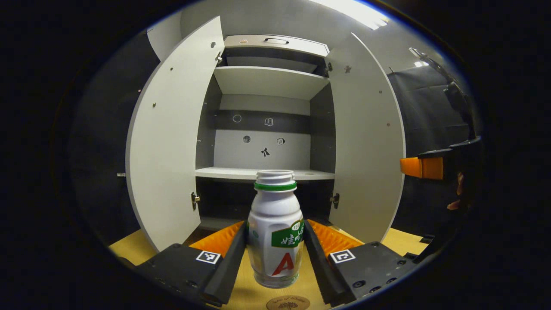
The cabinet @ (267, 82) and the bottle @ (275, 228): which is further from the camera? the cabinet
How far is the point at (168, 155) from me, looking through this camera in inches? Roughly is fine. roughly 9in
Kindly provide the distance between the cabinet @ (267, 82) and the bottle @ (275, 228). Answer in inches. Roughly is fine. roughly 25in
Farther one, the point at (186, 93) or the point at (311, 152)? the point at (311, 152)
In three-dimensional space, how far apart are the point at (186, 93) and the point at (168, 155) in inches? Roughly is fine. roughly 7in
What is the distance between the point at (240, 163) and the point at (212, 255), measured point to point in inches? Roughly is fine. roughly 25in
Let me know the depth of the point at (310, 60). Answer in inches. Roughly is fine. roughly 20in
